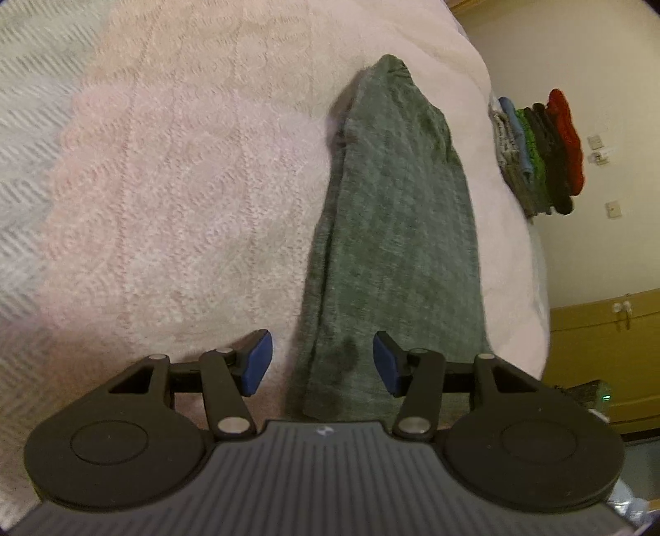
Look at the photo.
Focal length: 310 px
What's the spatial distance between the pale bedspread @ 186,186 and the point at 496,137? (in cm)
Answer: 80.2cm
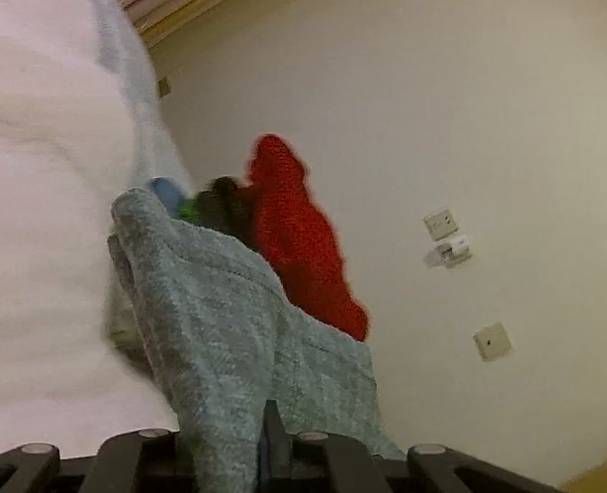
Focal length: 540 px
What's the spatial distance between the point at 475,218 and the point at 493,200? (in cm)
Answer: 8.5cm
